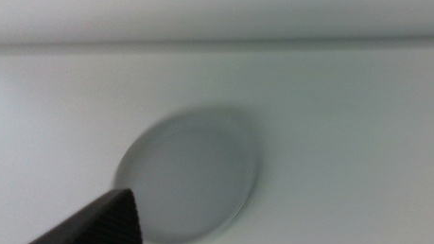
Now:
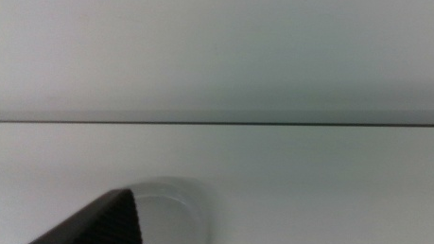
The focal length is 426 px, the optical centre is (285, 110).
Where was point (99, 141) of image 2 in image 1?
[144, 77]
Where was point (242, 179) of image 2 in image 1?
[286, 111]
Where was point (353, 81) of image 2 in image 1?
[399, 4]
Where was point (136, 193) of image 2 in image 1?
[184, 127]
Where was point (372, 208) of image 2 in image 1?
[420, 137]
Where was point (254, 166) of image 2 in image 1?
[298, 98]
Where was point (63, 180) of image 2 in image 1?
[114, 116]
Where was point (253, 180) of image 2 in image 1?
[297, 112]
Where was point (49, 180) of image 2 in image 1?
[100, 116]
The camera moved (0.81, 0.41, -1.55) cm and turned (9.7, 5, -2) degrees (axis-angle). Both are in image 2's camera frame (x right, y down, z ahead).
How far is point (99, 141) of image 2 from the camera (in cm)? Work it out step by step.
Match in image 1: (144, 77)
Lens distortion: small
With the camera's turn undone = (144, 77) rotated by (-9.7, -5, 2) degrees = (101, 144)
Parallax in y = 144 - 141 = 3 px, too small to triangulate
Estimated depth ≈ 67.7 cm
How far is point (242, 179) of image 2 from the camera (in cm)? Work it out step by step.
Match in image 1: (286, 111)
Lens distortion: small
With the camera's turn undone = (286, 111) rotated by (-9.7, -5, 2) degrees = (247, 183)
Parallax in x = 247 - 242 = 5 px, too small to triangulate
Estimated depth ≈ 60.8 cm
